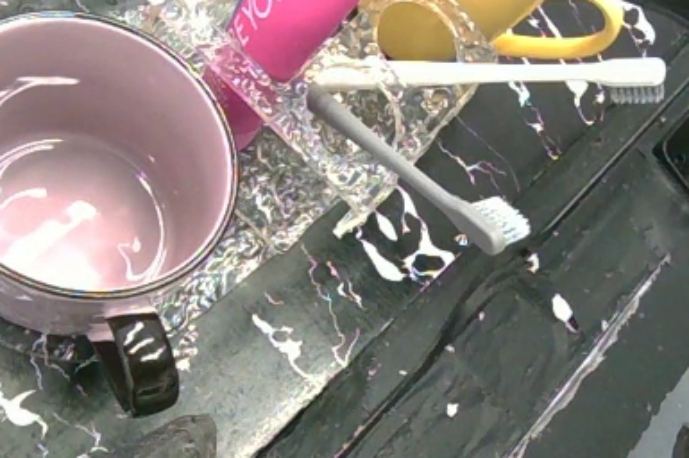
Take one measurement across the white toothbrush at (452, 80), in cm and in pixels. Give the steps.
Actual size ≈ 12.6 cm
Edge pixels: (312, 80), (664, 80)
Size in pixels = 664 − 312 = 352 px
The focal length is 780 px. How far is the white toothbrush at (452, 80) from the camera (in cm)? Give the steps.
Distance from the camera = focal length × actual size ÷ size in pixels = 780 × 12.6 ÷ 352 = 27.9 cm
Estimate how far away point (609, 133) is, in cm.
46.7
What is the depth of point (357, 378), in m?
0.360
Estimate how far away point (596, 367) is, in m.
0.429
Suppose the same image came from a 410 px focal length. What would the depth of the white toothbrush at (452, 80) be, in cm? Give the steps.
Distance from the camera = focal length × actual size ÷ size in pixels = 410 × 12.6 ÷ 352 = 14.7 cm
